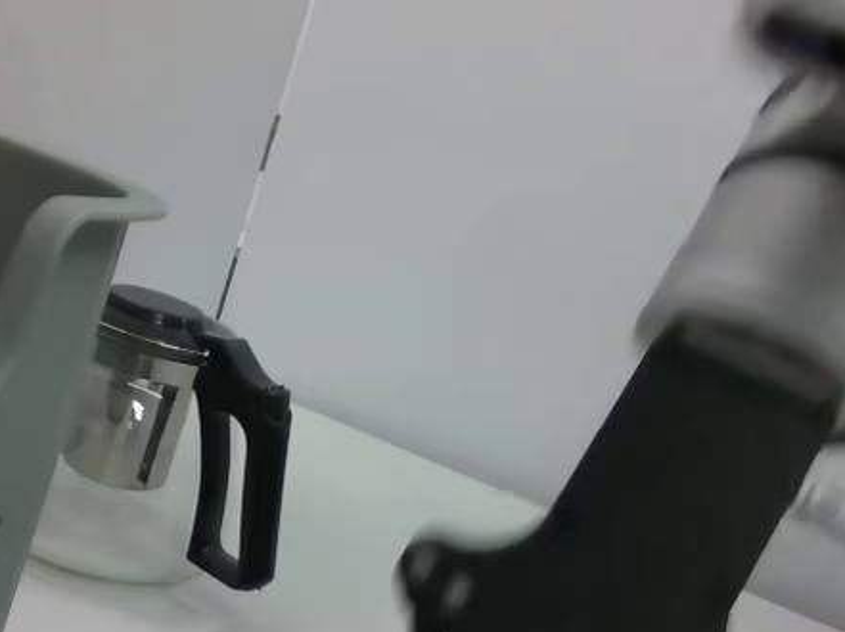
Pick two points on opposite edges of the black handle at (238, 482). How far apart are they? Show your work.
True size ~ 10.8 cm
Endpoints: (236, 588), (243, 341)
Size in the image = sqrt((243 - 236)**2 + (588 - 341)**2) = 247 px
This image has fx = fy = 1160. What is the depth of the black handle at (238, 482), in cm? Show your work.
Distance = focal length * true size / size in the image = 1160 * 10.8 / 247 = 50.7 cm
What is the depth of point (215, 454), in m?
0.508
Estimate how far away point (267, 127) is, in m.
0.895
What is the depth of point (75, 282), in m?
0.237
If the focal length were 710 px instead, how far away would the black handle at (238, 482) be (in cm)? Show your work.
Distance = focal length * true size / size in the image = 710 * 10.8 / 247 = 31.0 cm
